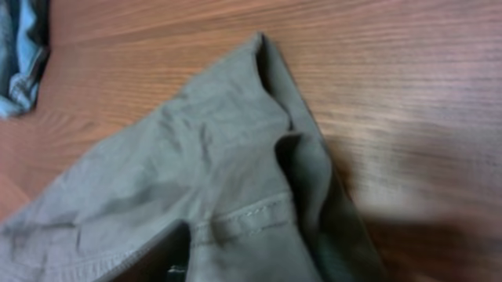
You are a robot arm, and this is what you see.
[request] Along the line the hand is pointing, how far ahead of the fingertips does the grey cloth at pixel (216,168) lie, in m? A rough figure will do.
[reply] 0.06
[request] Before grasping the grey cloth at pixel (216,168), should you move the gripper right?
[reply] No.
